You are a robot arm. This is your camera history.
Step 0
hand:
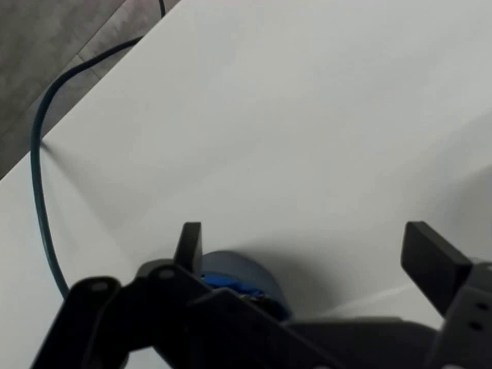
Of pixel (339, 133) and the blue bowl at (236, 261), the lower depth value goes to pixel (339, 133).
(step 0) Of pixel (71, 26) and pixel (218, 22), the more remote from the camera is pixel (71, 26).
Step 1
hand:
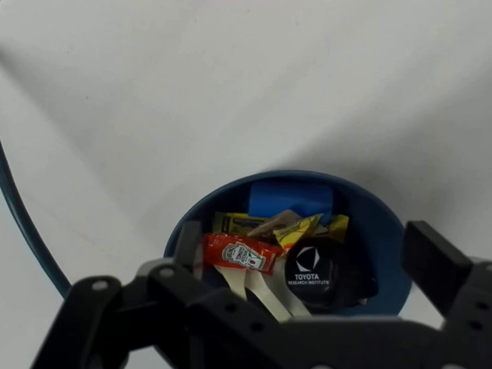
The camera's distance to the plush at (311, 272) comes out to 27 cm.
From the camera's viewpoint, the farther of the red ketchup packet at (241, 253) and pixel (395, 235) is the red ketchup packet at (241, 253).
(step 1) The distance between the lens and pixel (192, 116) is 28 cm.
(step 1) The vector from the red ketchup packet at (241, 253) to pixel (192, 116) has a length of 11 cm.
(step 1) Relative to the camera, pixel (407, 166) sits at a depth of 29 cm.
